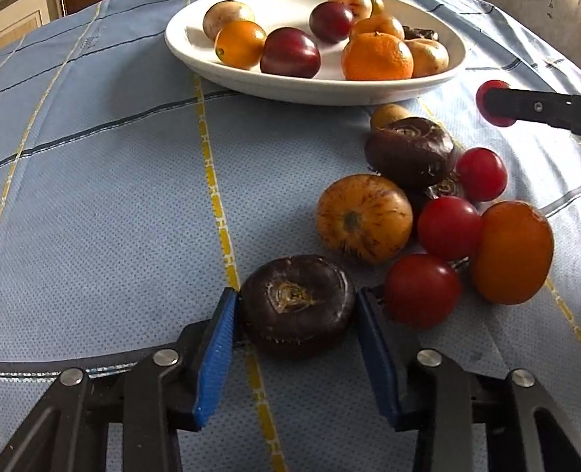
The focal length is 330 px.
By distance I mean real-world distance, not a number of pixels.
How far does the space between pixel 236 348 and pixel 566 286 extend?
17.7cm

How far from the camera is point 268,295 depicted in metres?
0.116

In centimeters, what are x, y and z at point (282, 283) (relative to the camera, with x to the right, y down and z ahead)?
(-0.3, 1.8, 11.8)

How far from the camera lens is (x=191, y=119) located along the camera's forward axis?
0.198 m

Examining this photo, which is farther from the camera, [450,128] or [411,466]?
[450,128]

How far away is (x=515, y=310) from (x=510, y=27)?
0.461 m

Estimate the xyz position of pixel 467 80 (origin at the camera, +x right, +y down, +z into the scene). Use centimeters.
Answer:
(16.6, -14.3, 24.5)

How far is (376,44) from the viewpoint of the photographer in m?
0.167

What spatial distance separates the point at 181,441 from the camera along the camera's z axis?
101 mm

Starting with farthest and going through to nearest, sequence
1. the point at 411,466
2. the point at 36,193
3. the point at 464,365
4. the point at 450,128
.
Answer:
1. the point at 450,128
2. the point at 36,193
3. the point at 464,365
4. the point at 411,466

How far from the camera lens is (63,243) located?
14.7cm

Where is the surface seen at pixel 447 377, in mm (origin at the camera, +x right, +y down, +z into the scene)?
(39, 36, 69)

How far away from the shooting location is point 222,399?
112 millimetres

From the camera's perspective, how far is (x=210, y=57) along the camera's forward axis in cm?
23.2

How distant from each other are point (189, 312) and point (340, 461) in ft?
0.281

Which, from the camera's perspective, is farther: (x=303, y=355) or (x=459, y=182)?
(x=459, y=182)

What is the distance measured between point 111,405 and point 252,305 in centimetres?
6.2

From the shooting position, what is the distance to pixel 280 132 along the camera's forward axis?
0.191 meters

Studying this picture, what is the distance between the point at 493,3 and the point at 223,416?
1.882 m

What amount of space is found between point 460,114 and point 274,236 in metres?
0.178

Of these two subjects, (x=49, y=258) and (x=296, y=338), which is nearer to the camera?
(x=296, y=338)

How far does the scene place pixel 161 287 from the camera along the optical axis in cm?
13.7

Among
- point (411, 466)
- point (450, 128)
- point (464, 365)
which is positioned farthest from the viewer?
point (450, 128)
